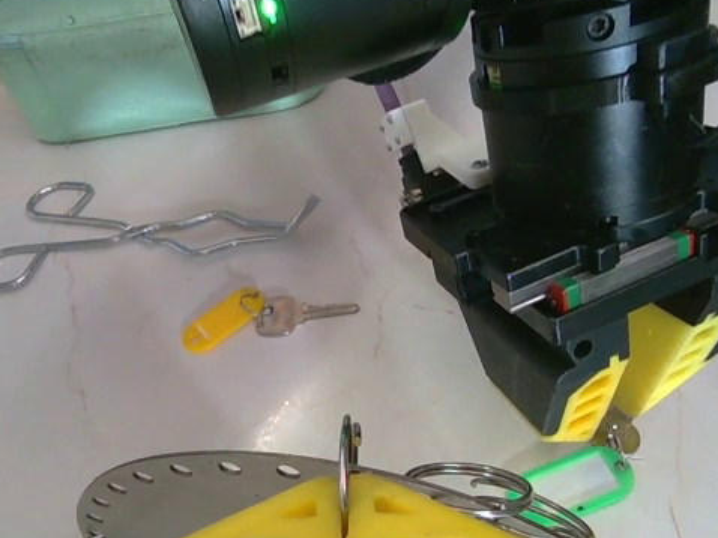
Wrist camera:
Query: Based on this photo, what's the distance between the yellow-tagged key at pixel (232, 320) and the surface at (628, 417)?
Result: Looks like 19 cm.
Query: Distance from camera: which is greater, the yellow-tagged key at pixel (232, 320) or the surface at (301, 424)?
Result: The yellow-tagged key at pixel (232, 320) is the more distant one.
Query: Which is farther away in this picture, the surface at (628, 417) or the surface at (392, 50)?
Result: Looks like the surface at (628, 417).
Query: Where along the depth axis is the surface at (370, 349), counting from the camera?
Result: 29 cm or so.
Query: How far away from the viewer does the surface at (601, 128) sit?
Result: About 14 cm from the camera.
